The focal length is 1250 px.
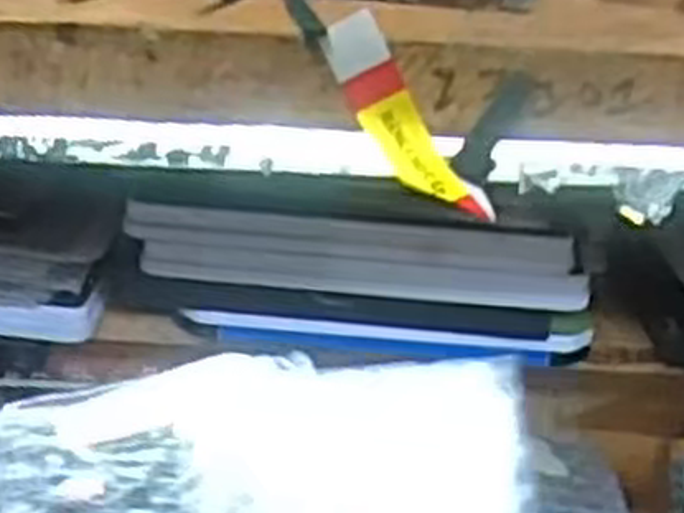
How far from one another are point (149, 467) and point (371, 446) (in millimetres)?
55

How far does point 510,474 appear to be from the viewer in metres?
0.32

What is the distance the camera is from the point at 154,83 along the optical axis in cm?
21.1

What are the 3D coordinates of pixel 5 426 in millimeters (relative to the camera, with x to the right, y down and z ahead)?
(-79, 40, 290)

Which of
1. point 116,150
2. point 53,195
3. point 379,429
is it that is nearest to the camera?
point 116,150

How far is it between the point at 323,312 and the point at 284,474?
0.21 metres

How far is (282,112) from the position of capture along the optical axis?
0.22m

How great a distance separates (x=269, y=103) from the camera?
0.21m

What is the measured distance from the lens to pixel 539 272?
500mm

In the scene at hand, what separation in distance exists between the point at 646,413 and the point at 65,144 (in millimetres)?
407

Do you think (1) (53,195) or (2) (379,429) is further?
(1) (53,195)

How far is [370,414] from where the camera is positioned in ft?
1.03

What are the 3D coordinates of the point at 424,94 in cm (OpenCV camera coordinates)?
(1.4, -2.8, 21.7)

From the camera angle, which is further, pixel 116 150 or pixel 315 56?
pixel 116 150

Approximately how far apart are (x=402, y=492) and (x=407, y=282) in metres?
0.20

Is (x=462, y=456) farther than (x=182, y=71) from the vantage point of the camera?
Yes

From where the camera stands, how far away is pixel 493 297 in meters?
0.50

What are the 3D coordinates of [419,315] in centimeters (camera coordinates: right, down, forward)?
(3.1, 2.4, 50.8)

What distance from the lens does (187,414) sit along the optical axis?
30.1 centimetres

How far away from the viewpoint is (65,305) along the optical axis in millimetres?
500

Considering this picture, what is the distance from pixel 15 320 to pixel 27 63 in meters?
0.30

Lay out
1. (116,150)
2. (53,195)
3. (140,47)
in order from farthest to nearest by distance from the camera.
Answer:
(53,195) → (116,150) → (140,47)

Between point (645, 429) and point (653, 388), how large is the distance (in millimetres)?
22
